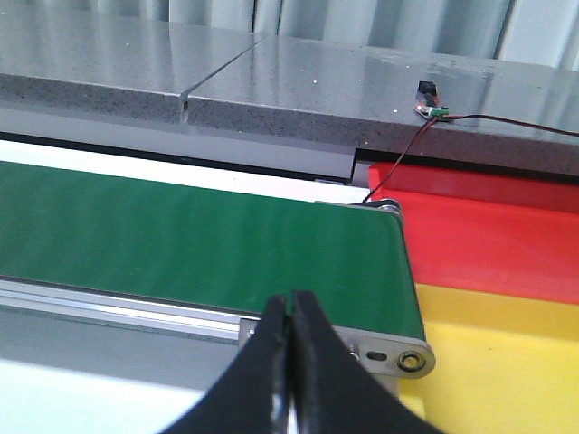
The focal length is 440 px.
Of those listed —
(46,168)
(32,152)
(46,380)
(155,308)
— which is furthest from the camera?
(32,152)

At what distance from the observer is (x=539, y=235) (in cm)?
51.4

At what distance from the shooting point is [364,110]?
0.569 m

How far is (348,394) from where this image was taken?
0.069m

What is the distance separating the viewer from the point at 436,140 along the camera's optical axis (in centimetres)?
53.8

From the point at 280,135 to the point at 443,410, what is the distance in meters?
0.365

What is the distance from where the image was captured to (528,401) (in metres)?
0.309

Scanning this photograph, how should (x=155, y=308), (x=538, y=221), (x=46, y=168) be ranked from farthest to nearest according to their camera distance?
(x=538, y=221) → (x=46, y=168) → (x=155, y=308)

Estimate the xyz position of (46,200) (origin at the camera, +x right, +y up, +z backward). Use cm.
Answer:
(-19.0, 0.5, -35.5)

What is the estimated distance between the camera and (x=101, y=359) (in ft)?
1.021

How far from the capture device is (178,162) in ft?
2.006

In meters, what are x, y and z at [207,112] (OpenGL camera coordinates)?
(-0.099, 0.118, -0.560)

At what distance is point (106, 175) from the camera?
1.311 feet

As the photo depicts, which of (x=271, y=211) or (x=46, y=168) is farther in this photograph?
(x=46, y=168)

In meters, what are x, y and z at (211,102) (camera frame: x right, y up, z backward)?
(-0.094, 0.129, -0.553)

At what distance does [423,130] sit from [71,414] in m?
0.445

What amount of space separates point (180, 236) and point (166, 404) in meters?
0.112

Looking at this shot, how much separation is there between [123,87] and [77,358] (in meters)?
0.363

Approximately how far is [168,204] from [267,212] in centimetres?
8.1

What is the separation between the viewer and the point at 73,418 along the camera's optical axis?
0.271 meters

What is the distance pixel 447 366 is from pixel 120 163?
45.8 cm

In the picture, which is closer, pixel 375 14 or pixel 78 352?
pixel 78 352

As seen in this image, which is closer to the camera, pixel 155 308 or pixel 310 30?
pixel 155 308
